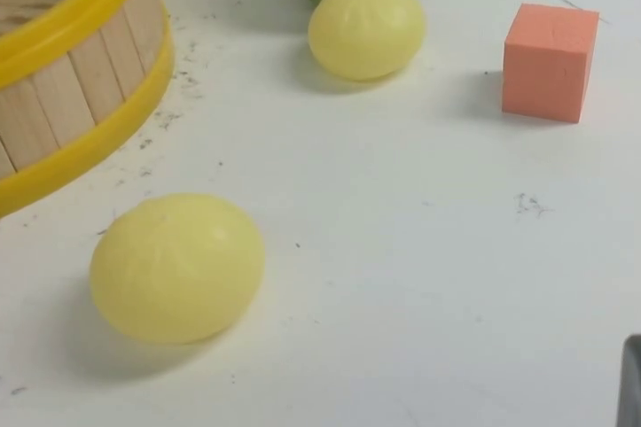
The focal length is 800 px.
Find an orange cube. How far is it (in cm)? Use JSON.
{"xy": [551, 42], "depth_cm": 32.3}
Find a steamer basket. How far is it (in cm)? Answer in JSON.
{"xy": [6, 64], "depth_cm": 28.7}
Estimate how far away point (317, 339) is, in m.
0.267
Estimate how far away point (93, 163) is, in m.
0.334
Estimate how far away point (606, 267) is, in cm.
28.4
